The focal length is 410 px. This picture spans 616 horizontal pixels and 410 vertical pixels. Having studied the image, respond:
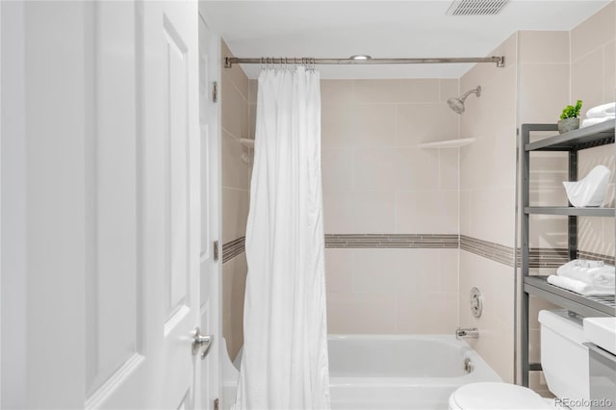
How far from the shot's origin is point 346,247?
295cm

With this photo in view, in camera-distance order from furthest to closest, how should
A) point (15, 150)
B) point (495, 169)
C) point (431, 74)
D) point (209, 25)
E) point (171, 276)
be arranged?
1. point (431, 74)
2. point (495, 169)
3. point (209, 25)
4. point (171, 276)
5. point (15, 150)

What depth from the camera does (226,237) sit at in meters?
2.19

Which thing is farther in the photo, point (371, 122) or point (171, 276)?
point (371, 122)

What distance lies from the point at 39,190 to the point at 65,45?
16cm

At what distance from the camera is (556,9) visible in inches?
72.4

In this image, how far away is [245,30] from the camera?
82.3 inches

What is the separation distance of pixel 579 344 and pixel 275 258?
4.28ft

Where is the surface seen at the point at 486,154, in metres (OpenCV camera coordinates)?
(1.08, -0.30, 2.46)

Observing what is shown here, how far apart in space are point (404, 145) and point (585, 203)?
1.41 meters

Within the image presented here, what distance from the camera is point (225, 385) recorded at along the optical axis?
2.10 metres

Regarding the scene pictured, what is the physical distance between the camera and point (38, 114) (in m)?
0.39

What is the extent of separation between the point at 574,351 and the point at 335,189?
1734 mm

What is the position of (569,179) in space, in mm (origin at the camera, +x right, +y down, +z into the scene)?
(1305, -127, 2039)

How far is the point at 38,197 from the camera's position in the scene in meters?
0.39

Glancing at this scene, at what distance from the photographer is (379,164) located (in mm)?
2936

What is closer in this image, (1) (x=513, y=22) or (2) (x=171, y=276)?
(2) (x=171, y=276)

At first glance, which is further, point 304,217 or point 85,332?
point 304,217

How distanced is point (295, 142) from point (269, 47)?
0.71 metres

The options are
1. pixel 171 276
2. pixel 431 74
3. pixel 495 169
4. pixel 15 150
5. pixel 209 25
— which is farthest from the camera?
pixel 431 74

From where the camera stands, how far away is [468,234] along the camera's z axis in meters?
2.76

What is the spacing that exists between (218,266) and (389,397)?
109 cm

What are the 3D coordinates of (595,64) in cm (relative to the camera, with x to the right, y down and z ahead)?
(131, -64, 186)
